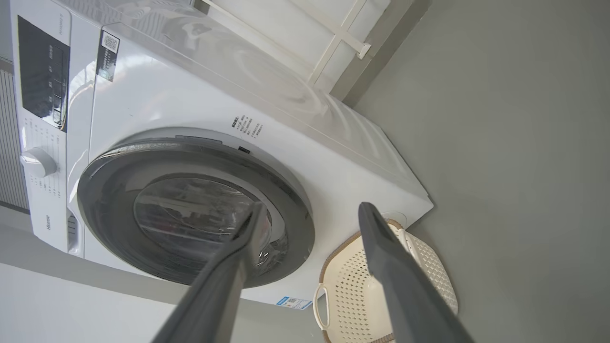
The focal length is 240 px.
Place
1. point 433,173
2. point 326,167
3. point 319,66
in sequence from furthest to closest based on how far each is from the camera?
point 319,66
point 433,173
point 326,167

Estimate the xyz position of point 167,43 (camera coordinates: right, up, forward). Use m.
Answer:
(-0.216, 0.237, 0.374)

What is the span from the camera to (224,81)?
391 mm

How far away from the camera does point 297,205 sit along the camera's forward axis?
17.75 inches

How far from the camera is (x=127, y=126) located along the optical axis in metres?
0.392

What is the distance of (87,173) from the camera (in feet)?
1.279

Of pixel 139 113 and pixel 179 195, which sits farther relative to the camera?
pixel 179 195

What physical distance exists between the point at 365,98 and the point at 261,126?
2.984ft

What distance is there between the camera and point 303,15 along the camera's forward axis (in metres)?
1.145

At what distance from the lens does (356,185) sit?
19.27 inches

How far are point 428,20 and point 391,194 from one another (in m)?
0.867

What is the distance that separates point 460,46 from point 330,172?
652mm

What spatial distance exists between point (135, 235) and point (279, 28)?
116.6cm

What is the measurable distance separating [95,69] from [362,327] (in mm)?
735

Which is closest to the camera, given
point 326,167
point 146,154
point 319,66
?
point 146,154

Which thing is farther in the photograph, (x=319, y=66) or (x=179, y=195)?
(x=319, y=66)

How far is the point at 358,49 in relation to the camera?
1183mm

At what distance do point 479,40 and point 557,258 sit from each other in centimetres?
63.3

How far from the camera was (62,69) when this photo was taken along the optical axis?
334mm

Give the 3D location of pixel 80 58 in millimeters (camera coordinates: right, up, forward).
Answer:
(-319, 190, 326)

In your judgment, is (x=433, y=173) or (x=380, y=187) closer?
(x=380, y=187)

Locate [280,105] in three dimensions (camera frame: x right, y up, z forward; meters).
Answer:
(-0.041, 0.162, 0.454)

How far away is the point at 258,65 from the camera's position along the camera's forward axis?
59.0cm
